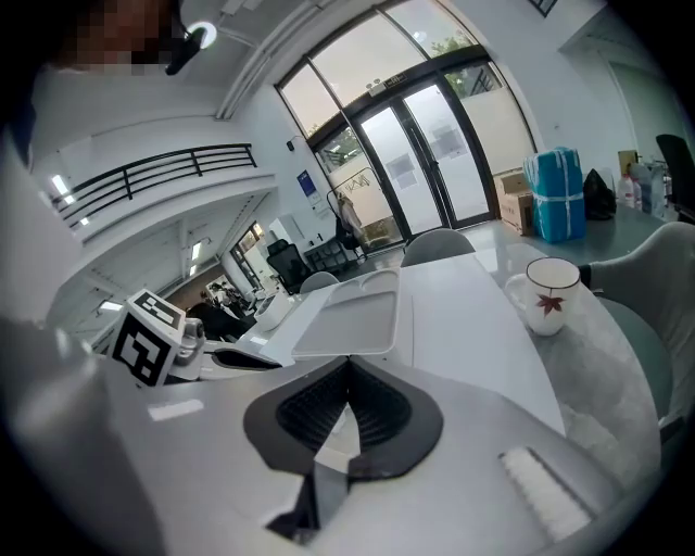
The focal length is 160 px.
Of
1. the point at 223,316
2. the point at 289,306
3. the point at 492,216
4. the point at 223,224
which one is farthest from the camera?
the point at 223,224

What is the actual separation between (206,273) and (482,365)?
6.420 metres

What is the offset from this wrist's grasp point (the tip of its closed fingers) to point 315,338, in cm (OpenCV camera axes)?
(-5.8, 6.3, 18.1)

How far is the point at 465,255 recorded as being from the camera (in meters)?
0.432

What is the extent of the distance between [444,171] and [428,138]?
1.776 feet

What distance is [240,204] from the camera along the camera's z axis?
3432mm

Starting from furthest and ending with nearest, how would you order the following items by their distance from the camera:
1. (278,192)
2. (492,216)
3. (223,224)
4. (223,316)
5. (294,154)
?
(223,224) > (278,192) > (294,154) > (492,216) > (223,316)

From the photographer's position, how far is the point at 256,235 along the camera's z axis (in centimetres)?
426.5

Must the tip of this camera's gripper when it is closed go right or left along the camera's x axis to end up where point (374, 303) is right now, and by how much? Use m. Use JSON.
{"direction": "right", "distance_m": 0.051}

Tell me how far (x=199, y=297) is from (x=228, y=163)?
389.5 centimetres

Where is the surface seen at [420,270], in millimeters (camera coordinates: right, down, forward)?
(216, -14, 484)

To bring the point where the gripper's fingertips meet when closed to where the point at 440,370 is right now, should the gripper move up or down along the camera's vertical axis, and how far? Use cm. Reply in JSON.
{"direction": "down", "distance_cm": 8.8}

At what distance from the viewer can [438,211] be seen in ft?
7.747

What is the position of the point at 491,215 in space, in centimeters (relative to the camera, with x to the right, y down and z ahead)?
(217.5, -93.0, 199.2)

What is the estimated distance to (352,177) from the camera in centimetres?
251.6

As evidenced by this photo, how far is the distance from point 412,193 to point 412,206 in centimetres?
21.5

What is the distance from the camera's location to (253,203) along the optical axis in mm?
3560

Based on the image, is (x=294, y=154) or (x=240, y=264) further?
(x=240, y=264)

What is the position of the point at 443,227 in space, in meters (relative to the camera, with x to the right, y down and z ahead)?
(1.539, -0.798, 2.453)

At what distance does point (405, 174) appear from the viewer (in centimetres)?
228.5

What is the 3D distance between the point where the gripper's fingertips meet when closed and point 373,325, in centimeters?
15.1

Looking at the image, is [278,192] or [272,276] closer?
[278,192]

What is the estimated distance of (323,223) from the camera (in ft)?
10.225

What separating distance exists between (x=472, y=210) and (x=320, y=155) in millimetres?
2824

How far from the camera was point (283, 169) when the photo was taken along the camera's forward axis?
2.836 metres

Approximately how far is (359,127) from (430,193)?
62.46 inches

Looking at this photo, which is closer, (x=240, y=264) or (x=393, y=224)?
(x=393, y=224)
